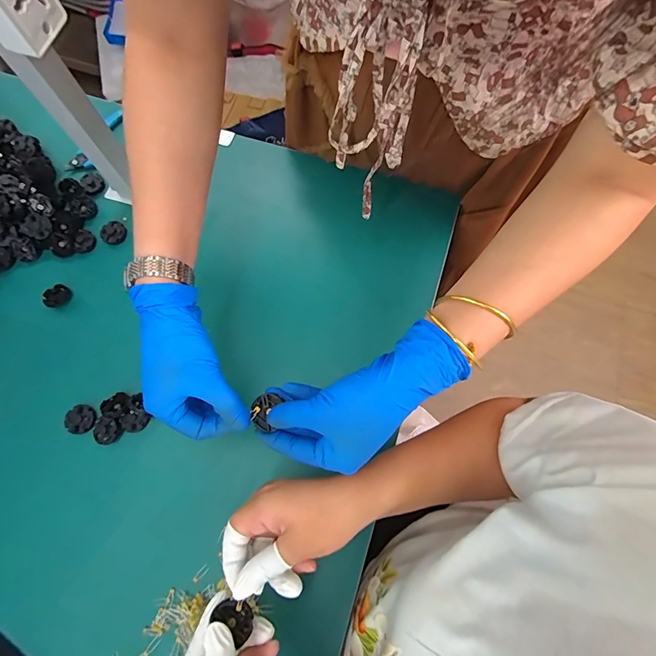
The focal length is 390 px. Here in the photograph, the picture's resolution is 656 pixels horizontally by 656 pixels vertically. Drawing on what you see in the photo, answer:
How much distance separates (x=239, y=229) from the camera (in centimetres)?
54.3

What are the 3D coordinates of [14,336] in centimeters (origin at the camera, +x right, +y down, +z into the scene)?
(-38.6, 1.1, 48.4)

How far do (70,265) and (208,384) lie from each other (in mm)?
332

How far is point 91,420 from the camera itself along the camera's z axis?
17.57 inches

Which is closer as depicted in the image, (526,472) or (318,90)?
(526,472)

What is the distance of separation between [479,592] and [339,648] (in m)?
0.198

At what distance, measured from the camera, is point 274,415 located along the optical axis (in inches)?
12.57

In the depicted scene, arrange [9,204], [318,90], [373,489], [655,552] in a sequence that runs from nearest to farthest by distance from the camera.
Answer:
[655,552], [373,489], [318,90], [9,204]

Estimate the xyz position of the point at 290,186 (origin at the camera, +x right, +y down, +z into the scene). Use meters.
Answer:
(-0.053, -0.202, 0.560)

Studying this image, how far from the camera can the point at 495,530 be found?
10.93 inches

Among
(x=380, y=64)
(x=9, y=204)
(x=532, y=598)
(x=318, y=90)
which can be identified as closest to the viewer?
(x=532, y=598)

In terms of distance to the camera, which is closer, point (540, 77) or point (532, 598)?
point (532, 598)

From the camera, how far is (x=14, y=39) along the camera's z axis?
30.5 centimetres

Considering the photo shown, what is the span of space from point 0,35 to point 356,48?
27.8 centimetres

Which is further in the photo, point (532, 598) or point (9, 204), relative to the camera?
point (9, 204)

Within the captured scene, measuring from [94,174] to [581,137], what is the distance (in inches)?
22.50

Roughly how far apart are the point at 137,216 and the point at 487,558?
365mm

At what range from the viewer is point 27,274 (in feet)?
1.666

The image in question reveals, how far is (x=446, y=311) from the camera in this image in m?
0.293

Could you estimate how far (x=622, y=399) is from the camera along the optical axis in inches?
47.20

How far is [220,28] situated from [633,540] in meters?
0.442

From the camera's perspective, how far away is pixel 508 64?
12.62 inches

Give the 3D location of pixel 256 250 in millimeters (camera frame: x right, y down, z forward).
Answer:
(-97, -105, 533)
